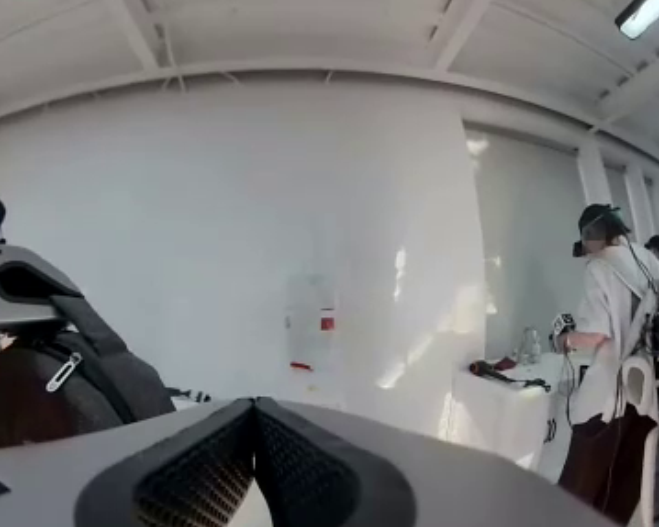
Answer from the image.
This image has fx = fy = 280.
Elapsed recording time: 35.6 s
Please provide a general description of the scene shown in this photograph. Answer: The photograph shows a bright room with white walls and a white ceiling, seen through a wide-angle lens with dark gripper jaws in the foreground. On the right, a person in a light top and dark headwear stands beside a white cabinet with several items on it. A dark bag-like object with a zipper is visible on the left.
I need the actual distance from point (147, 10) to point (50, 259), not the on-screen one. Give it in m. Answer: 1.73m
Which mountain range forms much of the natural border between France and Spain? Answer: The Pyrenees form much of the natural border between France and Spain.
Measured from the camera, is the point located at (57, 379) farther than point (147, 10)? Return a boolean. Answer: false
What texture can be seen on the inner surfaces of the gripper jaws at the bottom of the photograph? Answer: The inner surfaces have a grid-like texture of small, repeated bumps.
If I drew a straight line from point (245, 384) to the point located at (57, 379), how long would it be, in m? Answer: 1.37m
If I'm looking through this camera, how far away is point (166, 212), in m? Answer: 1.41m
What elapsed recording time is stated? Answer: 35.6 s
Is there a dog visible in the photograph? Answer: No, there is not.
